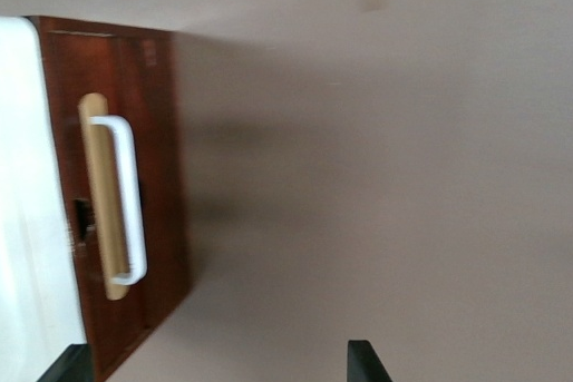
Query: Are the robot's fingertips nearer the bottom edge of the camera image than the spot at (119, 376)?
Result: no
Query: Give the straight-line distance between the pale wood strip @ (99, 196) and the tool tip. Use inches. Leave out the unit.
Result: 10.9
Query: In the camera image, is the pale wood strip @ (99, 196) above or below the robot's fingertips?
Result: above
